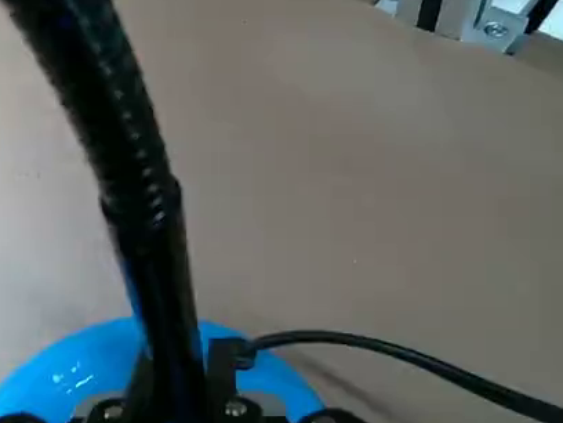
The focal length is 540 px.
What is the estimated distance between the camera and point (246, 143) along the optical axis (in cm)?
24.9

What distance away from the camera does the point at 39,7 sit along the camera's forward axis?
43 mm

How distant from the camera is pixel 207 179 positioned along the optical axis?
0.238 m

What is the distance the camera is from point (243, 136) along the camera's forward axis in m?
0.251

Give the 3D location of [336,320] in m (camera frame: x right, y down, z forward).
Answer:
(0.019, 0.039, 0.202)

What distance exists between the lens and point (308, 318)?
203 millimetres

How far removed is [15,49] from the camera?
29.1cm

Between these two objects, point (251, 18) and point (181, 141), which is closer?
point (181, 141)

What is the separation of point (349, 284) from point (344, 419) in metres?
0.104

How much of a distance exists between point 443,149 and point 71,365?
177 mm

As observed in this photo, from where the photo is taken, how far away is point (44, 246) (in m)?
0.219

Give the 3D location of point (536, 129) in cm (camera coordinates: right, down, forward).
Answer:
(11.4, -3.7, 25.1)

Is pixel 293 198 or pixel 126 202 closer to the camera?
pixel 126 202

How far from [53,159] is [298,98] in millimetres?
123

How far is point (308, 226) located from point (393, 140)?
0.198 ft

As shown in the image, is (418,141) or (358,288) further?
(418,141)

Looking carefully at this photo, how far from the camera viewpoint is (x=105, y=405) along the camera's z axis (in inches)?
4.29

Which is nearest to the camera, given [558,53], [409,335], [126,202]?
[126,202]

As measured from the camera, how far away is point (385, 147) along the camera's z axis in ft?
0.807

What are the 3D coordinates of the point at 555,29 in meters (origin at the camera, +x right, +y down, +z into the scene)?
(0.151, -0.101, 0.306)

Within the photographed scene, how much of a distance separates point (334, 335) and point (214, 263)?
5.6 centimetres

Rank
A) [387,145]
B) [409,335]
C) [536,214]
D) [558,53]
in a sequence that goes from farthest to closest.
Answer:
[558,53]
[387,145]
[536,214]
[409,335]

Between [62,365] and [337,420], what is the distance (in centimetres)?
11.3
